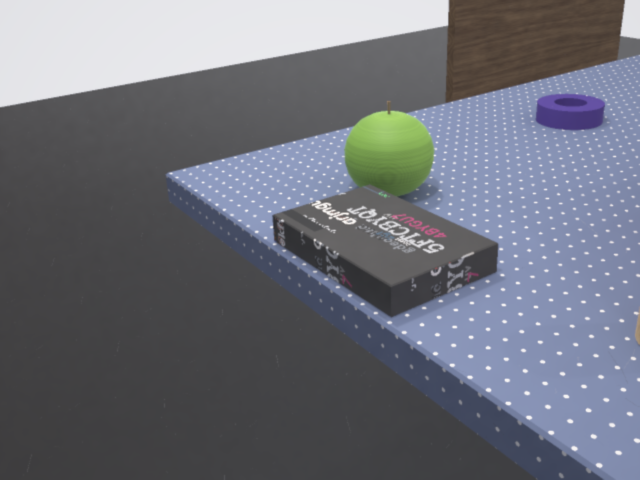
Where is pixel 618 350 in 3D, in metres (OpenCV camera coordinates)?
(0.159, 0.059, 0.393)

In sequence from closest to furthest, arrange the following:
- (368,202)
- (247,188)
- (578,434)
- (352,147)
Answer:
1. (578,434)
2. (368,202)
3. (352,147)
4. (247,188)

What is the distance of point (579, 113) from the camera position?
2.354 ft

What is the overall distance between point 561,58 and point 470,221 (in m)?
2.476

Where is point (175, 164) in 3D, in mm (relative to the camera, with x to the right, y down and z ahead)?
(-664, -347, 3395)

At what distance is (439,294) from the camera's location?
449 mm

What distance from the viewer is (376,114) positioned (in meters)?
0.579

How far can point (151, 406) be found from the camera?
1.819 m

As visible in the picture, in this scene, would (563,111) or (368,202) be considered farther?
(563,111)

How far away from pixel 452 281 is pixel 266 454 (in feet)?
4.250

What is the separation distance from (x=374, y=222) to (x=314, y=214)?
0.044m

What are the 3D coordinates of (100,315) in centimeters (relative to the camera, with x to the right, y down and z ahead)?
(-65.9, 22.7, 221.9)

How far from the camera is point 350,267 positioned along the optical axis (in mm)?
453

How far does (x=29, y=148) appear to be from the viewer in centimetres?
370.3

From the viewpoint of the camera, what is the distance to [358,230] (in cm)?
49.0

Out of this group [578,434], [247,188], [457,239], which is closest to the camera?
[578,434]

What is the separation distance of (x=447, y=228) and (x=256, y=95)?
13.335 ft

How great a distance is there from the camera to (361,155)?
1.847 feet

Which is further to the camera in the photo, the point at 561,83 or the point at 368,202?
the point at 561,83

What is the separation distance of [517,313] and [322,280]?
0.407 ft

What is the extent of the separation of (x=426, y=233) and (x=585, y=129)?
32.7cm

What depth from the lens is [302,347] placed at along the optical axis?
202.0 cm
